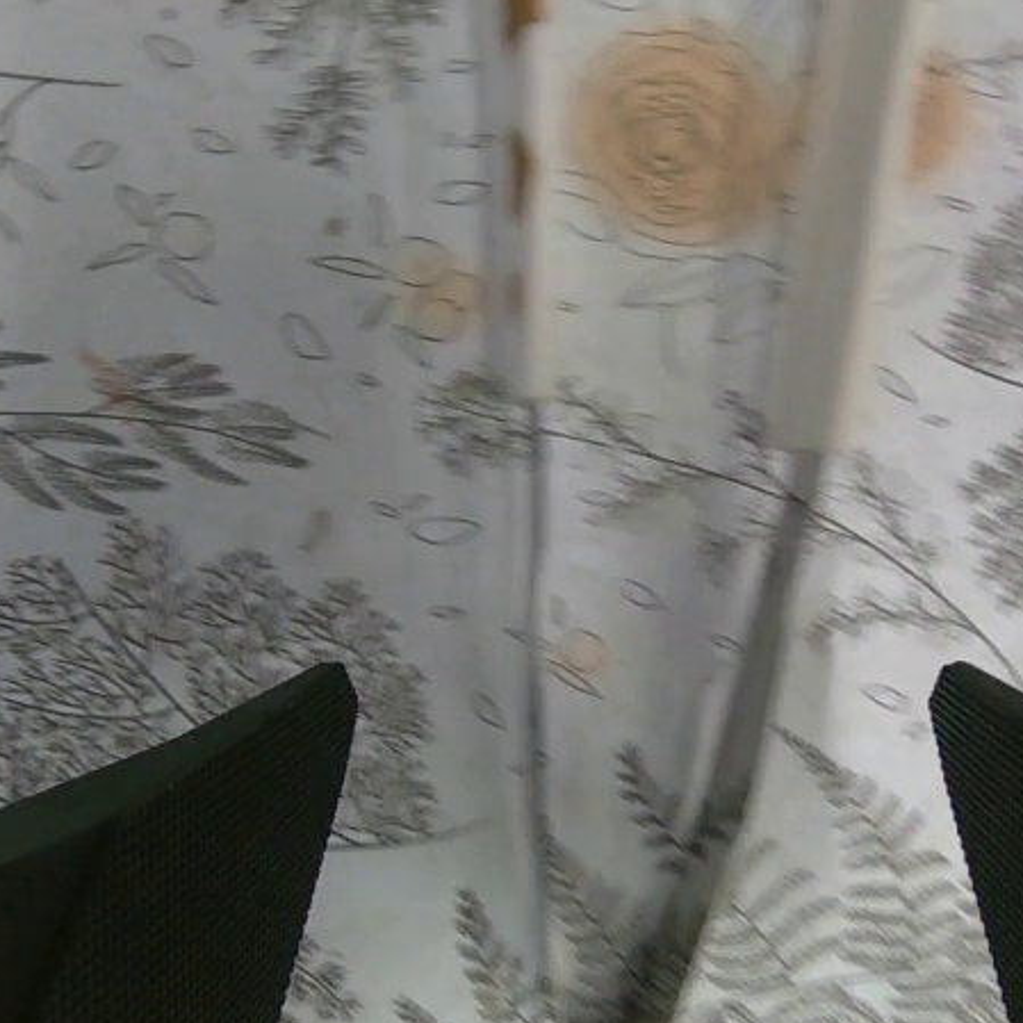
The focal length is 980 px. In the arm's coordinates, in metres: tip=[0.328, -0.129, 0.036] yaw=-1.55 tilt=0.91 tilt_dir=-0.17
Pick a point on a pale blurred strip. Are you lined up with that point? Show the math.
Pale blurred strip: at (841, 247)
Where the gripper would land if lowered vertically: (613, 659)
Gap right in the image ≈ 0.042 m
Gap up in the image ≈ 0.076 m
Image right, in the arm's axes = (cos(yaw), sin(yaw)) = (cos(-1.55), sin(-1.55)) = (0.021, -1.000)
Image up, in the arm's axes = (-sin(yaw), cos(yaw)) = (1.000, 0.021)
Move = gap right × image right + gap up × image up = 0.042 × (0.021, -1.000) + 0.076 × (1.000, 0.021) = (0.077, -0.040) m
Target = tip + move = (0.328, -0.129) + (0.077, -0.040) = (0.405, -0.169) m
Distance to move = √(0.077² + (-0.040)²) = 0.087 m
Lined up (within 0.02 m)? 0.087 ≥ 0.02, so no
